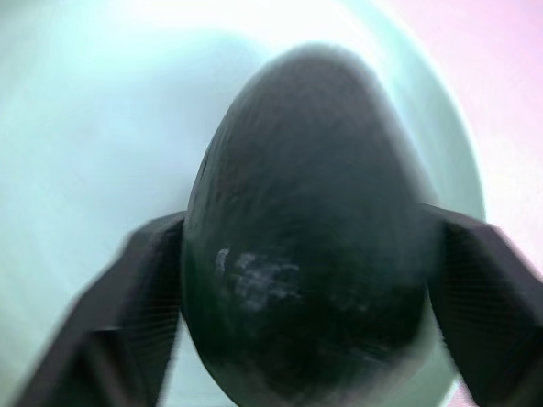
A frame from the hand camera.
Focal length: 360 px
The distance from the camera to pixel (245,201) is 2.6 inches.
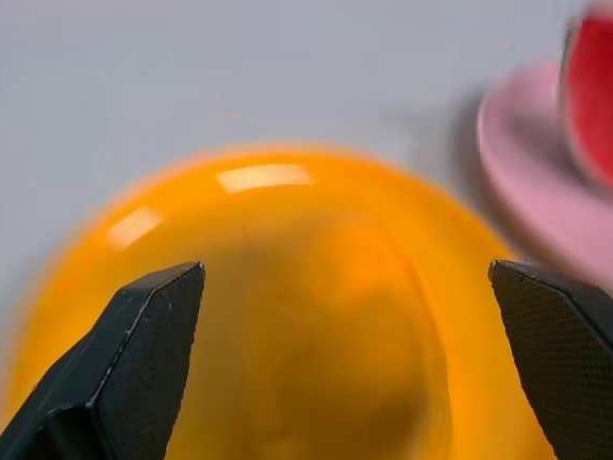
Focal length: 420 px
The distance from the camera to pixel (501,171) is 8.4 inches.
